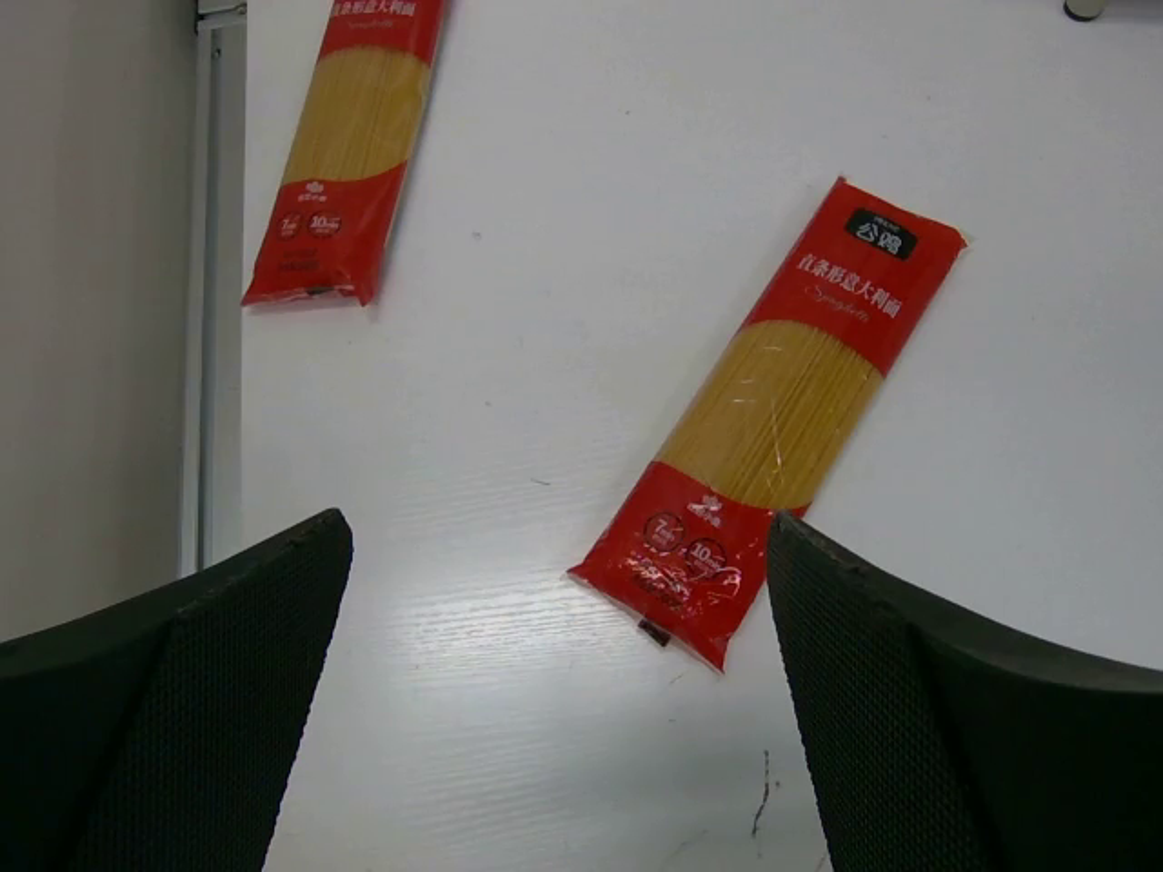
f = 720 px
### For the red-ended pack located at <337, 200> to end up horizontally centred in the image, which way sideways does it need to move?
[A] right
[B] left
[A] right

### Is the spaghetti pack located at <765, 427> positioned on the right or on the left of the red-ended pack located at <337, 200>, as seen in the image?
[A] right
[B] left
[A] right

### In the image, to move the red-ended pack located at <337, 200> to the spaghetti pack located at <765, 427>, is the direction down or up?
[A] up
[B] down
[B] down

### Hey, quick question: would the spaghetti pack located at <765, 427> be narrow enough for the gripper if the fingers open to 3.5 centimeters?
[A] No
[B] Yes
[A] No

